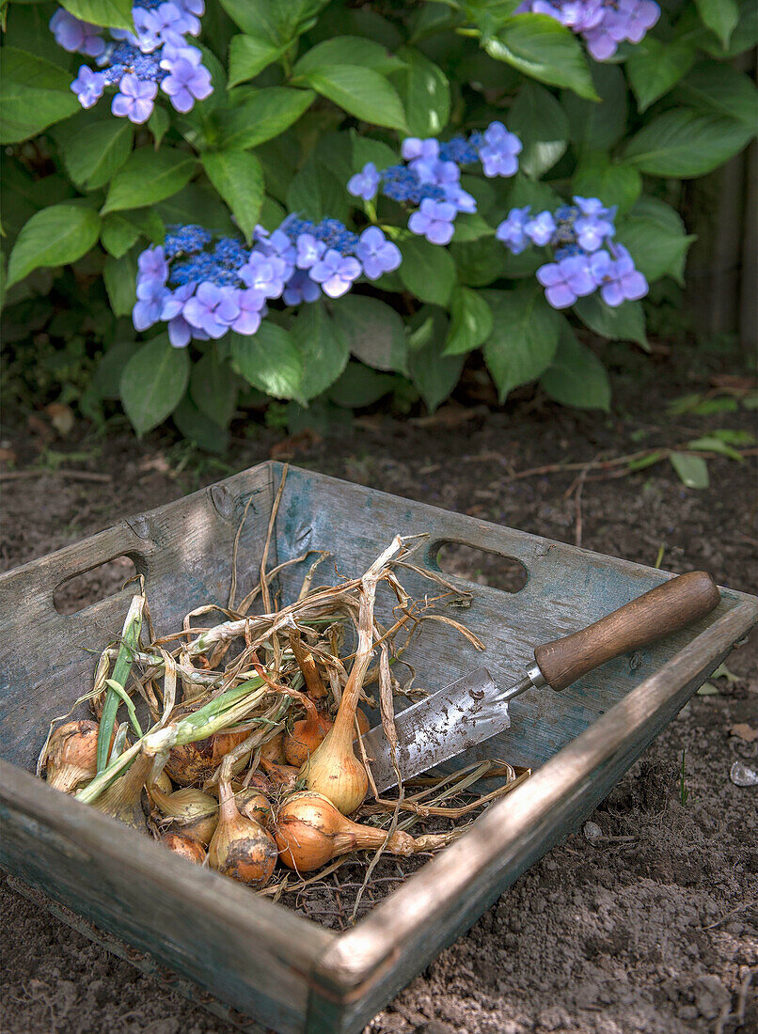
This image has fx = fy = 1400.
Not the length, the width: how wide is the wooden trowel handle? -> Approximately 2.9 cm.
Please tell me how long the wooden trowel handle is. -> Best guess, 12.8 cm.
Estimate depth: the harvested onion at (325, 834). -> It's about 90.9 cm away.
